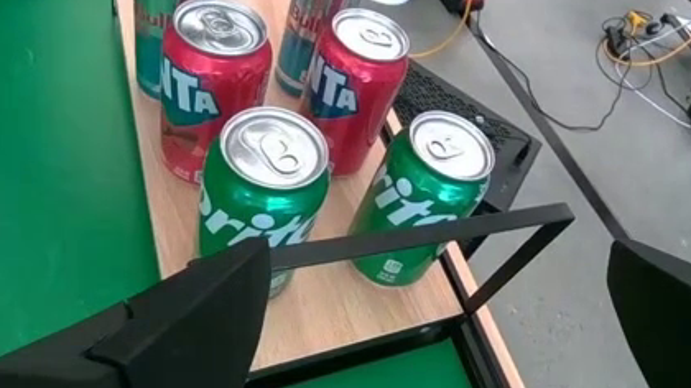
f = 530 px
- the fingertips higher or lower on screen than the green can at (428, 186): lower
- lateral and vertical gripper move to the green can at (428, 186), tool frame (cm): 0.9 right and 5.8 down
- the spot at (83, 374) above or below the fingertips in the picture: below
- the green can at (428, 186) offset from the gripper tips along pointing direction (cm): 18.0
